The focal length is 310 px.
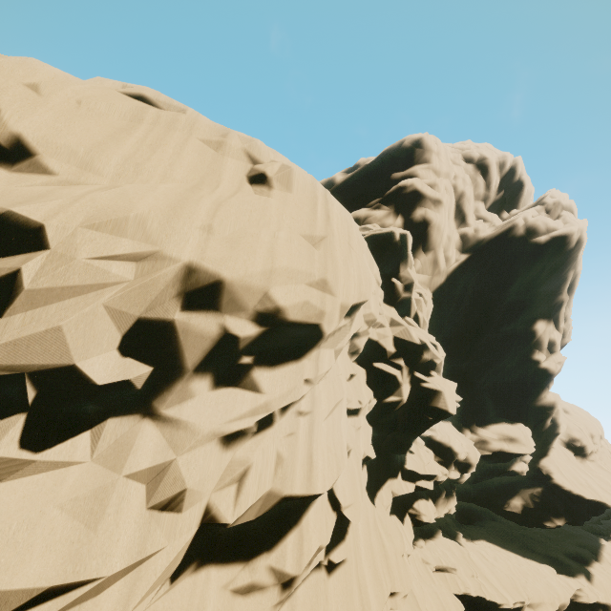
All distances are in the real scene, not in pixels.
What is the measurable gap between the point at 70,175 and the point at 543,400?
39.5 m

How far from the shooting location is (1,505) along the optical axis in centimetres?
415

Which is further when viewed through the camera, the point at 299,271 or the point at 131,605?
the point at 299,271

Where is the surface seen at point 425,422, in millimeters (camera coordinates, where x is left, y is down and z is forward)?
(-5607, 5473, 14297)

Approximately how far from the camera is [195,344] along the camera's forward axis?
558cm

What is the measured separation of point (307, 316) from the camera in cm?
680

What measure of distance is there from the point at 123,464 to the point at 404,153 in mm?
28603

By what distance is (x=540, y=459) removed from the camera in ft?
106

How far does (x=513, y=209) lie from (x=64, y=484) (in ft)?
130

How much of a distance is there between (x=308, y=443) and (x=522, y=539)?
37.7m

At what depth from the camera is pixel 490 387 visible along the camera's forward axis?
30.7m

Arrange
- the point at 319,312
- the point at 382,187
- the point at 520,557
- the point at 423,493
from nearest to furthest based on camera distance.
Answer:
the point at 319,312 → the point at 423,493 → the point at 382,187 → the point at 520,557

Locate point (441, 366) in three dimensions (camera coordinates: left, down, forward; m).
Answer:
(-7.26, 3.24, 16.31)

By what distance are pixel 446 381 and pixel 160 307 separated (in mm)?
14498

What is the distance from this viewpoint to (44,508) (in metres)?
4.28

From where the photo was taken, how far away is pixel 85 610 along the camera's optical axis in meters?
4.13

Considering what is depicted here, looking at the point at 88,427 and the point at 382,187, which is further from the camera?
the point at 382,187

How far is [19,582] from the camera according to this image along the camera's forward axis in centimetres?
376

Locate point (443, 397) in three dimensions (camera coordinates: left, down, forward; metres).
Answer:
(-6.48, 4.33, 14.34)

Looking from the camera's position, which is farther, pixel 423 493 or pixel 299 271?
pixel 423 493

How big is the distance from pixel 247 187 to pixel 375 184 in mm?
19244

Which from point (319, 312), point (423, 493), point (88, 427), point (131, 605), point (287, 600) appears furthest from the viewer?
point (423, 493)

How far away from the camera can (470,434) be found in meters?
26.9
